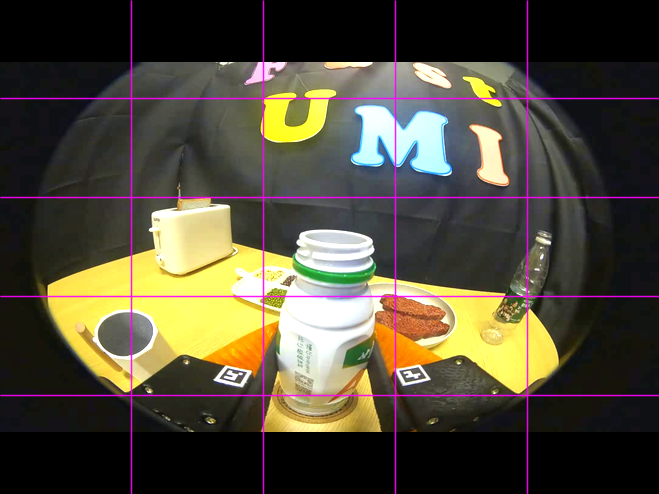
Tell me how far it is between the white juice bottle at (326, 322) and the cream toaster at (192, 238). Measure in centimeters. Approx. 42.3 cm
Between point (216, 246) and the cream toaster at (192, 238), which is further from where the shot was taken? Point (216, 246)
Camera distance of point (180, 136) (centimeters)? Approx. 59.2 cm
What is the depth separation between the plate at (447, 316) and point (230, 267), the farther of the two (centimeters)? Approx. 18.2 cm
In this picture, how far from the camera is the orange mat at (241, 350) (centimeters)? Approx. 9.1 cm
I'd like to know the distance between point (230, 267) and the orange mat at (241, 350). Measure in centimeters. Approx. 40.0 cm
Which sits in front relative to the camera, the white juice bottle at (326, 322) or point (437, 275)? The white juice bottle at (326, 322)
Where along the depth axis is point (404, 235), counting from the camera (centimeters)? Approx. 60.1 cm
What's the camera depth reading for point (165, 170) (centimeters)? Approx. 59.3 cm
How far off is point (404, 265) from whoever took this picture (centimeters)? Approx. 62.7 cm
